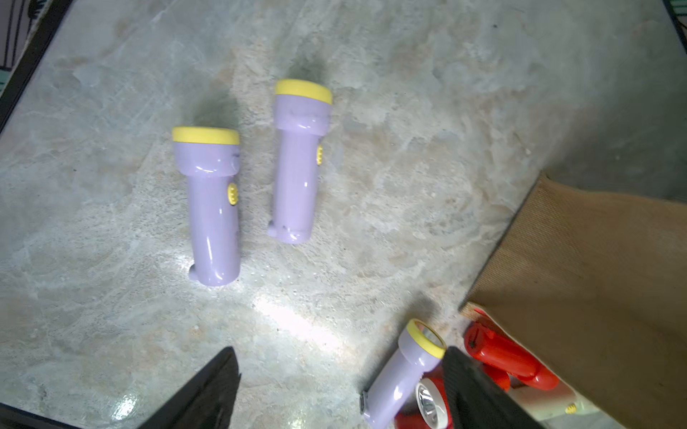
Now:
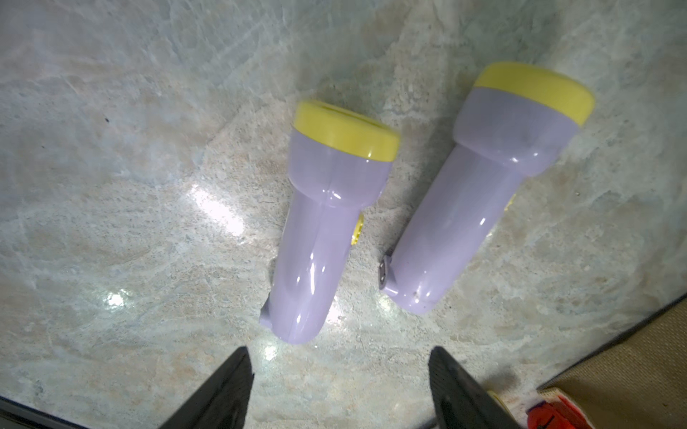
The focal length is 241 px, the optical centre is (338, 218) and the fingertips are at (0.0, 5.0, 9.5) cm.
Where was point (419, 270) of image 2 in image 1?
[282, 211]
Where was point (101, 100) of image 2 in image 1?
[70, 160]
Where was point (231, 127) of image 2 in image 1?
[149, 156]
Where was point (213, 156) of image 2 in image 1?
[142, 177]
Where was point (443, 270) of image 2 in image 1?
[295, 206]
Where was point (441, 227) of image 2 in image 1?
[283, 179]
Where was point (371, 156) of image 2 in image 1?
[219, 142]
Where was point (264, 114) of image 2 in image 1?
[167, 145]
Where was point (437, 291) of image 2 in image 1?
[298, 222]
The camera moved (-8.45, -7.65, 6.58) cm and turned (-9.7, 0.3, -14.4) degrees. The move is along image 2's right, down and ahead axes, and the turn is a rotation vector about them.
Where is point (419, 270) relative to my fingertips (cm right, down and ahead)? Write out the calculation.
In image 1: (282, 211)
Lens distortion: small
With the camera's turn undone = (282, 211) rotated by (9.7, -0.3, 14.4) degrees = (288, 156)
Parallax in x = 288 - 419 = -131 px
Pixels from centre = 288 - 338 = -50 px
Depth = (focal length * move right - pixels from centre * move ahead) / parallax = (241 * (-8.45) - (-50) * 6.58) / (-131) = (-2036.45 - (-329)) / (-131) = -1707.45 / (-131) = 13.0 cm
Right of the camera = (x - centre x) * depth / focal length = (419 - 338) * 13.0 / 241 = 4.4 cm
Down from the camera = (y - centre y) * depth / focal length = (270 - 218) * 13.0 / 241 = 2.8 cm
From the fingertips = (right, down, depth) - fingertips = (4.4, 2.8, 13.0) - (0.0, 5.0, 9.5) = (4.4, -2.2, 3.5) cm
Between the fingers? no
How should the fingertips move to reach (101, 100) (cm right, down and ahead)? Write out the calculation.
In image 1: (70, 160)
Lens distortion: small
With the camera's turn undone = (70, 160) rotated by (9.7, -0.3, 14.4) degrees = (75, 41)
Parallax in y = 41 - 100 = -59 px
Pixels from centre = 41 - 218 = -177 px
Depth = (focal length * move down - pixels from centre * move ahead) / parallax = (241 * (-7.65) - (-177) * 6.58) / (-59) = (-1843.65 - (-1164.66)) / (-59) = -678.99 / (-59) = 11.5 cm
Right of the camera ~ -11.4 cm
Down from the camera ~ -5.3 cm
From the fingertips = (right, down, depth) - fingertips = (-11.4, -5.3, 11.5) - (0.0, 5.0, 9.5) = (-11.4, -10.3, 2.0) cm
Between the fingers? no
